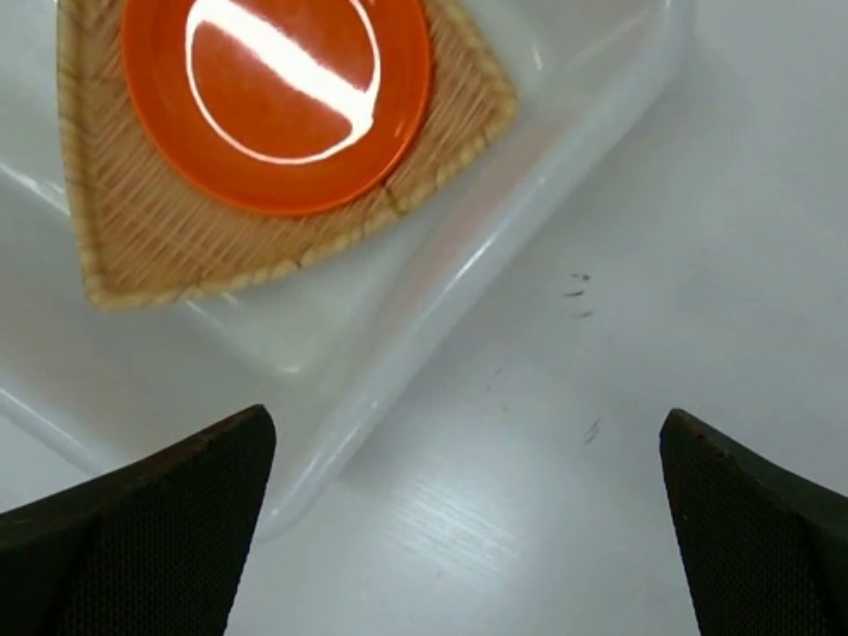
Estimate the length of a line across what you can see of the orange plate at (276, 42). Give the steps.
Actual size ~ 14.8 cm
Edge pixels: (126, 70), (430, 70)
Size in pixels = 430 - 126 = 304 px
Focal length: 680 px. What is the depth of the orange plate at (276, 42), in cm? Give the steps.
Depth = focal length * actual size / size in pixels = 680 * 14.8 / 304 = 33.1 cm
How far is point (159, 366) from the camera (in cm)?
34.5
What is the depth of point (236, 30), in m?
0.335
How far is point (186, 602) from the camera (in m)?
0.107
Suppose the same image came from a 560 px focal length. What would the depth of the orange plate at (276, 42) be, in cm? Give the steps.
Depth = focal length * actual size / size in pixels = 560 * 14.8 / 304 = 27.3 cm
